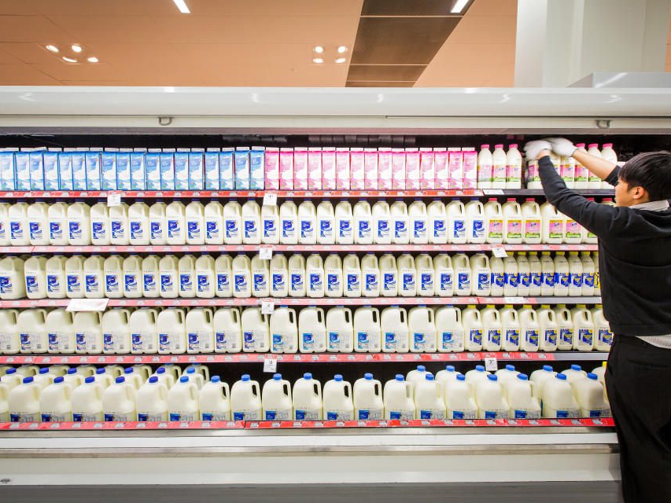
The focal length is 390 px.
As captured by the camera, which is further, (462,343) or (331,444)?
(462,343)

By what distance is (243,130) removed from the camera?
2.22 meters

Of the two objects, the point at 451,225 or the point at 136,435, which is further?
the point at 451,225

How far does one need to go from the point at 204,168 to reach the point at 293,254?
795 mm

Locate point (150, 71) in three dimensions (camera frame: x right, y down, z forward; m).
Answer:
(-2.82, -2.76, 5.77)

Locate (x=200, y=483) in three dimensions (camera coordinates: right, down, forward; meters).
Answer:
(-0.71, 1.22, 1.99)

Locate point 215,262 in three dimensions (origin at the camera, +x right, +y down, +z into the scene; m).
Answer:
(-0.77, 0.07, 2.46)

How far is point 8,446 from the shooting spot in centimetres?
197

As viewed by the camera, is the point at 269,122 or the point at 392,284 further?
the point at 392,284

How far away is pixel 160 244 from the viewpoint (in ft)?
7.89

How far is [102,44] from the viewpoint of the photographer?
4775 mm

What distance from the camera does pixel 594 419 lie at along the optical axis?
7.36 ft

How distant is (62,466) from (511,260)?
287 centimetres

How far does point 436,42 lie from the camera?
4.95 meters

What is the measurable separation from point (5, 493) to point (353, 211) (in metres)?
2.48

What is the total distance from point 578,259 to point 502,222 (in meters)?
0.58

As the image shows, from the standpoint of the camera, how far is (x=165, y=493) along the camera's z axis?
77.7 inches

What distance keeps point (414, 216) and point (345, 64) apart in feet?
13.4

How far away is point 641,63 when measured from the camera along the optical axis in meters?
2.60

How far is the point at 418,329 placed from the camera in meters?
2.49

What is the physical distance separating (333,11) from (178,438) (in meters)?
4.16
